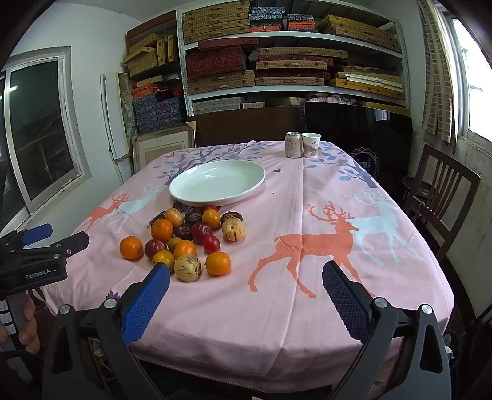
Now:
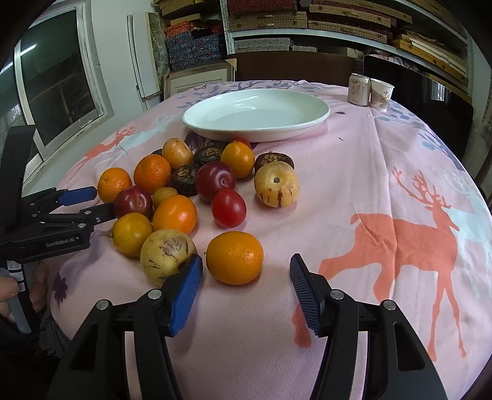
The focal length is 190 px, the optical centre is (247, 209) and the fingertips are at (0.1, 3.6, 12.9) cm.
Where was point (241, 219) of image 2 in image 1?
[218, 248]
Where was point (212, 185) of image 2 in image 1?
[201, 233]
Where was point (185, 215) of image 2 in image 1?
[191, 249]
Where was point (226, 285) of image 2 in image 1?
[216, 276]
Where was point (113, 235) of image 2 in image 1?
[154, 262]
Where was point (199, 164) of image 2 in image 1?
[189, 223]
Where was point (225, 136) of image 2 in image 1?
[201, 204]
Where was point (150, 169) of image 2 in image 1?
[162, 228]
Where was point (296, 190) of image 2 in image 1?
[243, 231]
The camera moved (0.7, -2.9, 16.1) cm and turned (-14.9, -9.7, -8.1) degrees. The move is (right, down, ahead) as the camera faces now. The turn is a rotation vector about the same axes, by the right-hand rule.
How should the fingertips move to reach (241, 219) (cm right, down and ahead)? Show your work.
In image 1: (218, 248)
Lens distortion: small
Corrected for the turn = (218, 248) rotated by (14.9, 9.7, 8.1) degrees = (249, 196)
Shift in y = 196 - 219 = -23 px
Pixels from centre = 196 - 209 = -13 px
Depth = (focal length × move down - pixels from centre × move ahead) / shift = (190 × (-2.9) - (-13) × 16.1) / (-23) = (-551 - (-209.3)) / (-23) = -341.7 / (-23) = 14.9 cm
Right of the camera = (x - centre x) × depth / focal length = (241 - 247) × 14.9 / 190 = -0.5 cm
Down from the camera = (y - centre y) × depth / focal length = (219 - 209) × 14.9 / 190 = 0.8 cm
Offset = (right, down, depth) - fingertips = (-0.5, 0.8, 14.9) - (0.1, 3.6, 12.9) = (-0.6, -2.8, 2.0) cm
Would the fingertips close on that exact spot? no
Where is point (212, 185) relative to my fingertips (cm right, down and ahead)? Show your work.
In image 1: (201, 233)
Lens distortion: too large to triangulate
Depth ≈ 15.9 cm
Right of the camera = (x - centre x) × depth / focal length = (212 - 247) × 15.9 / 190 = -2.9 cm
Down from the camera = (y - centre y) × depth / focal length = (185 - 209) × 15.9 / 190 = -2.0 cm
Offset = (right, down, depth) - fingertips = (-2.9, -2.0, 15.9) - (0.1, 3.6, 12.9) = (-3.0, -5.6, 3.0) cm
Would the fingertips close on that exact spot? no
